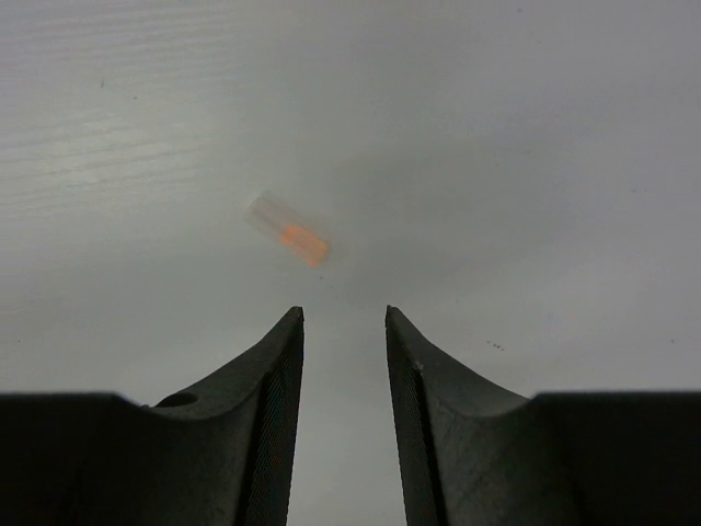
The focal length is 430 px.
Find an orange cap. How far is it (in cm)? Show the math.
Position in the image: (290, 232)
Opposite edges: (251, 202), (327, 255)
Span in pixels = sqrt((327 - 251)^2 + (255 - 202)^2) = 93 px
Physical span: about 4.3 cm
Distance = focal length * physical span / span in pixels = 430 * 4.3 / 93 = 19.9 cm
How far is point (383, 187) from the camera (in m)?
0.195
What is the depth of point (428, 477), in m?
0.071
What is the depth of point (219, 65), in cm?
16.2
